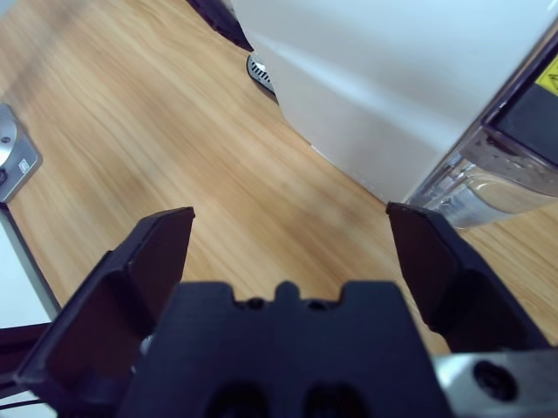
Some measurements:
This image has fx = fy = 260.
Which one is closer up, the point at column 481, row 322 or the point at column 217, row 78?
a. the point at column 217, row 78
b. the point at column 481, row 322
b
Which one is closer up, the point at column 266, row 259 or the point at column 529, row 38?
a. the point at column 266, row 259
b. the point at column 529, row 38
b
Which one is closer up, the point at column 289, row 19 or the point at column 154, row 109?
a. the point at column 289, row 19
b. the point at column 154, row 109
a
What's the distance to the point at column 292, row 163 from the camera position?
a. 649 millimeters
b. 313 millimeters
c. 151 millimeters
b
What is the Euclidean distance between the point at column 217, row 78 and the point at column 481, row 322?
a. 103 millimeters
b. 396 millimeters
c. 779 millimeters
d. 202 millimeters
b
